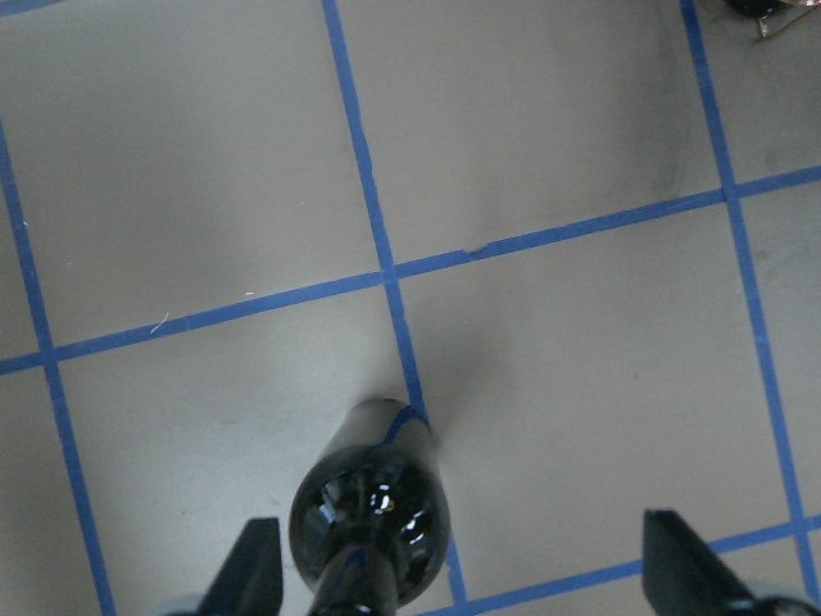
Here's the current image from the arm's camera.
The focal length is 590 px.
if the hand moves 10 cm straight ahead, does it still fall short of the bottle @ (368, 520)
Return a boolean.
False
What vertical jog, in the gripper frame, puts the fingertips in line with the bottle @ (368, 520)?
Down: 3.4 cm
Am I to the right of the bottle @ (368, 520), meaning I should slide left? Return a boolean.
True
